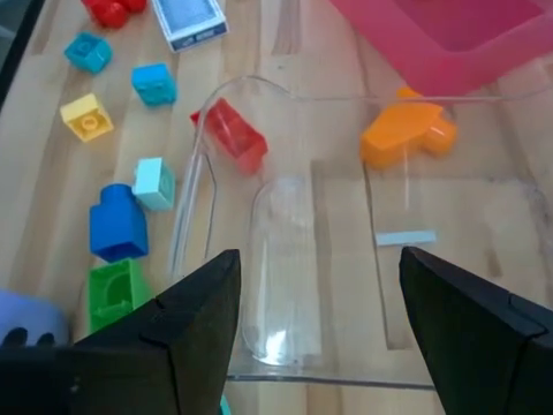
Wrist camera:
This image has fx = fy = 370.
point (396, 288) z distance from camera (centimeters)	26.6
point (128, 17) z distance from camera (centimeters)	44.2
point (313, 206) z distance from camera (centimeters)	30.4
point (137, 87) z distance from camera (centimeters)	35.0
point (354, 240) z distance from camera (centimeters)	28.7
